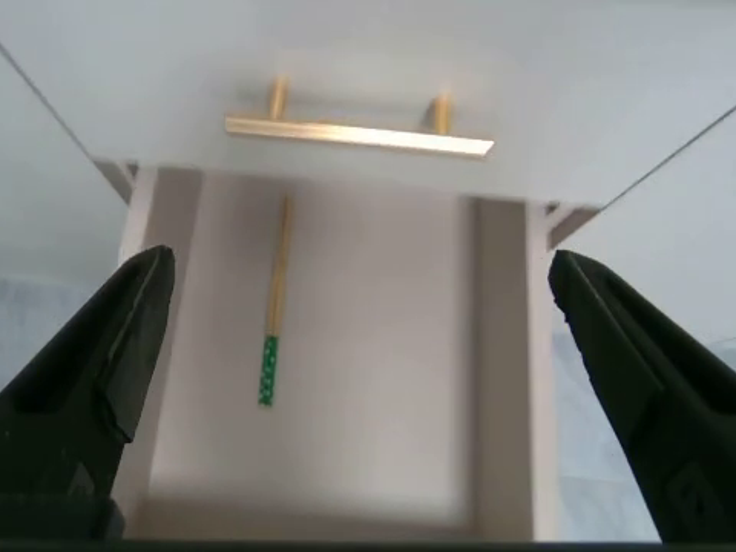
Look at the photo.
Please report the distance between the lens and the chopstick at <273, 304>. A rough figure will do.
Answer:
556 millimetres
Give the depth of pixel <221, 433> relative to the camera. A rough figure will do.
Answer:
518 millimetres
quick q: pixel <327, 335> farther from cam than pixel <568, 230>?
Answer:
yes
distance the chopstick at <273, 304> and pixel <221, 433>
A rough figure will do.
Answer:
148 millimetres
